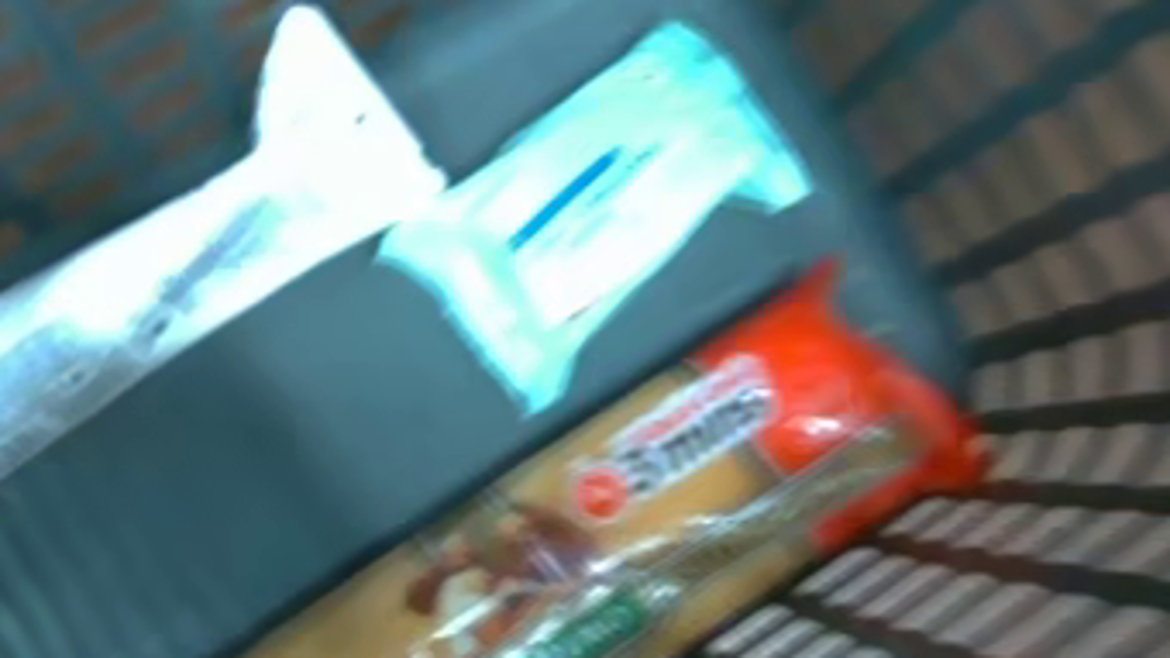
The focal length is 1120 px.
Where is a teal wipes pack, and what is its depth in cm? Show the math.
Position in the image: (552, 235)
Edge pixels: (458, 327), (749, 90)
Size in pixels = √((749 - 458)² + (327 - 90)²) = 375 px
Physical size ≈ 12.3 cm
Distance = focal length · physical size / size in pixels = 1120 · 12.3 / 375 = 36.7 cm
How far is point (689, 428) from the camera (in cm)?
36.1
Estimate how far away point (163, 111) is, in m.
0.332
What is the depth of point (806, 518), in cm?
36.2
